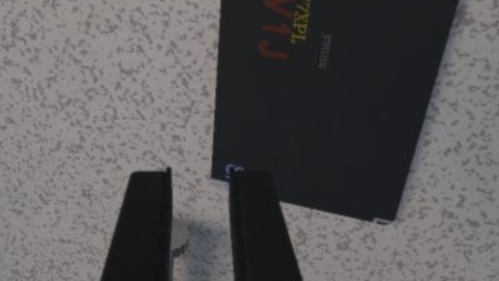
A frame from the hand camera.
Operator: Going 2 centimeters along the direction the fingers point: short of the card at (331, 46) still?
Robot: Yep.
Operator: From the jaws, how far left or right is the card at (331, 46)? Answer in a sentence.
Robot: The left-right offset of the card at (331, 46) with respect to the end effector is 0.032 meters right.
